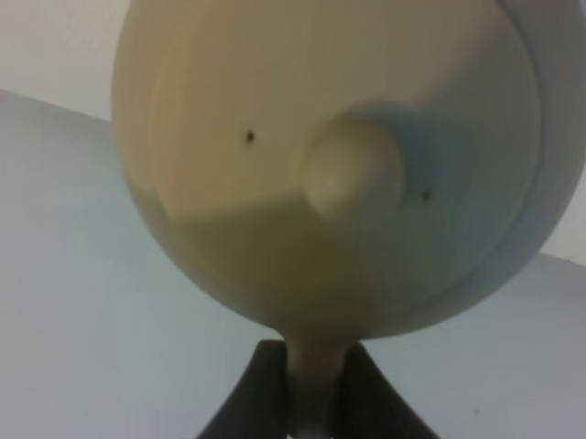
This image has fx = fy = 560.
range to the surface at (436, 370):
14.5 inches
Euclidean distance the surface at (539, 356) to the surface at (68, 281):
13.3 inches
Euclidean distance the surface at (436, 370) to the surface at (132, 364):
8.3 inches
Distance (the surface at (72, 263), the surface at (209, 393)):
5.7 inches
nearer the camera, the surface at (539, 356) or the surface at (72, 263):
the surface at (539, 356)
depth at the surface at (487, 348):
14.7 inches
